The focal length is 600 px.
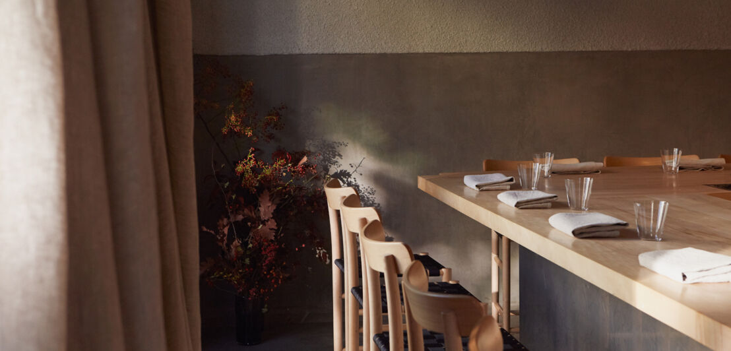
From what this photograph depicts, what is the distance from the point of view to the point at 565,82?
418cm

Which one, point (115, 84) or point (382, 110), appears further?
point (382, 110)

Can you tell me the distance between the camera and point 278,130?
4023 mm

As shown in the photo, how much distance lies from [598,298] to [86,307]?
69.4 inches

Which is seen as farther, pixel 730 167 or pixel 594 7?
pixel 594 7

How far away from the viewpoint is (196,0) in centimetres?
395

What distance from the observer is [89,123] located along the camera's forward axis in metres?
0.68

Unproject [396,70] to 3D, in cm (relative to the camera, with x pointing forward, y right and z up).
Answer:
(410, 21, 72)

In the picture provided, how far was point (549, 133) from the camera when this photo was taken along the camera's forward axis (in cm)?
420

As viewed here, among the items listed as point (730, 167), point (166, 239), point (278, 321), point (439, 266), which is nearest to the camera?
point (166, 239)

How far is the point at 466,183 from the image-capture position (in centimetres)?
260

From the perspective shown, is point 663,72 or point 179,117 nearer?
point 179,117

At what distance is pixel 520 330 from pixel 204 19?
2.75 m

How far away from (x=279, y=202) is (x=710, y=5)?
3.29 m

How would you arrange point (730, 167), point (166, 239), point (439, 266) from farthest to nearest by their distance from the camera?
point (730, 167) > point (439, 266) > point (166, 239)

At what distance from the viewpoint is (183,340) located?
85 cm

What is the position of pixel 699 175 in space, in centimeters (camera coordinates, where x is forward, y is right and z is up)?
(276, 154, 0)

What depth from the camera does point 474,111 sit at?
13.6 ft

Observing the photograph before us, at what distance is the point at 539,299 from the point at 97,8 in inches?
88.8

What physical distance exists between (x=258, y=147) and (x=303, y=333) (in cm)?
126

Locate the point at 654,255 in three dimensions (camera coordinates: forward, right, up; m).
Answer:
(1.25, 0.60, -0.17)

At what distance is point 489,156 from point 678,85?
144cm

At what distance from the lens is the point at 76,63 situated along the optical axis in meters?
0.67
